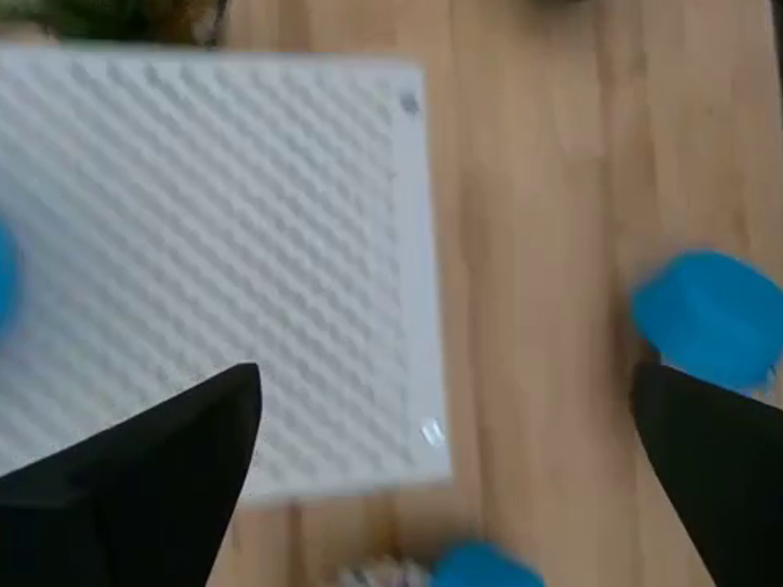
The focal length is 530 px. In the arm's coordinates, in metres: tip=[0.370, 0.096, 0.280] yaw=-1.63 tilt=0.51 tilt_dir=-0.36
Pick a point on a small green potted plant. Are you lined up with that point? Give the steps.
Small green potted plant: pixel (67, 25)
Going straight down, the gripper lands at: (373, 379)
Error right in the image ~ -0.172 m
Error up in the image ~ 0.199 m
Image right, in the arm's axes = (cos(yaw), sin(yaw)) = (cos(-1.63), sin(-1.63)) = (-0.059, -0.998)
Image up, in the arm's axes = (-sin(yaw), cos(yaw)) = (0.998, -0.059)
Move = error right * image right + error up * image up = -0.172 * (-0.059, -0.998) + 0.199 * (0.998, -0.059) = (0.209, 0.160) m
Goal = tip + move = (0.370, 0.096) + (0.209, 0.160) = (0.579, 0.256) m
Length of the move = sqrt(0.209**2 + 0.160**2) = 0.263 m
Lined up (within 0.02 m)? 0.263 >= 0.02, so no
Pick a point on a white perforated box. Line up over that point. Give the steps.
White perforated box: pixel (201, 180)
Going straight down, the gripper lands at: (373, 379)
Error right in the image ~ -0.085 m
Error up in the image ~ 0.095 m
Image right, in the arm's axes = (cos(yaw), sin(yaw)) = (cos(-1.63), sin(-1.63)) = (-0.059, -0.998)
Image up, in the arm's axes = (-sin(yaw), cos(yaw)) = (0.998, -0.059)
Move = error right * image right + error up * image up = -0.085 * (-0.059, -0.998) + 0.095 * (0.998, -0.059) = (0.100, 0.079) m
Goal = tip + move = (0.370, 0.096) + (0.100, 0.079) = (0.470, 0.175) m
Length of the move = sqrt(0.100**2 + 0.079**2) = 0.127 m
Lined up already (within 0.02 m)? 0.127 >= 0.02, so no
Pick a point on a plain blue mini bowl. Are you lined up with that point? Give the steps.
Plain blue mini bowl: pixel (713, 312)
Going straight down, the gripper lands at: (373, 379)
Error right in the image ~ 0.246 m
Error up in the image ~ 0.045 m
Image right, in the arm's axes = (cos(yaw), sin(yaw)) = (cos(-1.63), sin(-1.63)) = (-0.059, -0.998)
Image up, in the arm's axes = (-sin(yaw), cos(yaw)) = (0.998, -0.059)
Move = error right * image right + error up * image up = 0.246 * (-0.059, -0.998) + 0.045 * (0.998, -0.059) = (0.030, -0.248) m
Goal = tip + move = (0.370, 0.096) + (0.030, -0.248) = (0.400, -0.152) m
Length of the move = sqrt(0.030**2 + (-0.248)**2) = 0.250 m
Lined up (within 0.02 m)? 0.250 >= 0.02, so no
